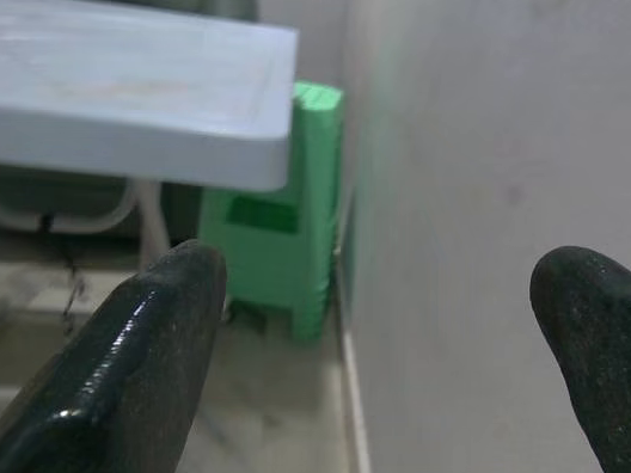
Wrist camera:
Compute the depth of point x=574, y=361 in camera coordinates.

about 3.4 inches

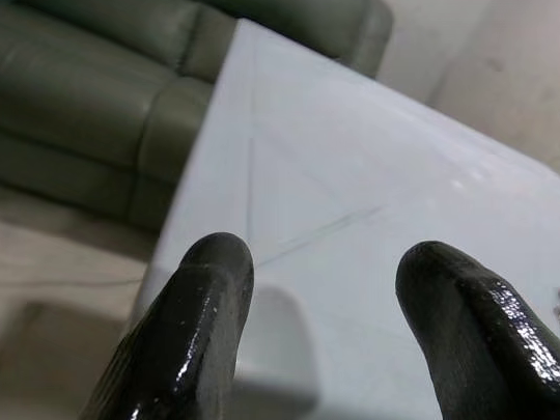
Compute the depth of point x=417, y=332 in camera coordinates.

about 3.7 inches

